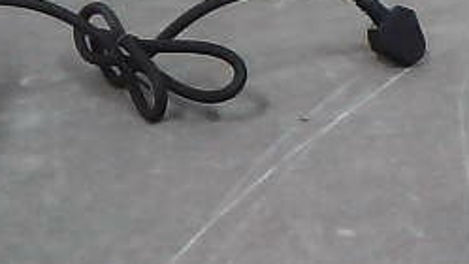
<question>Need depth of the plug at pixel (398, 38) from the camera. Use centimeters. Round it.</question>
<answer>55 centimeters.</answer>
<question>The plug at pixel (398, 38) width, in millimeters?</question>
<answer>35 millimeters.</answer>
